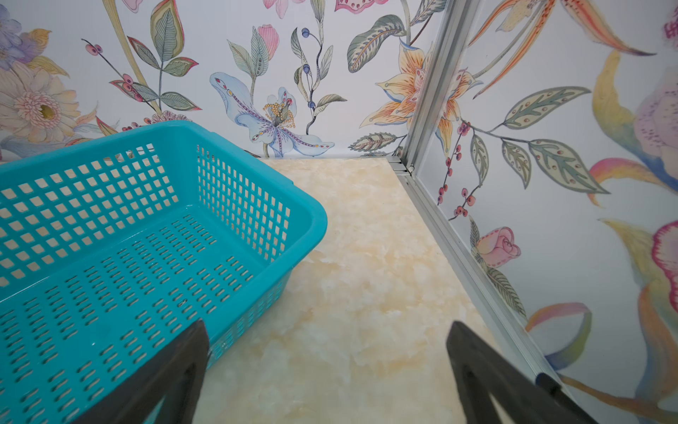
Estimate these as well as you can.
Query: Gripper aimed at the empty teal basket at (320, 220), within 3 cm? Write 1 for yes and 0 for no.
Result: 1
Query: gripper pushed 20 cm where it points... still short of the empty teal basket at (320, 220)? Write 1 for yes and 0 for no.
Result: 0
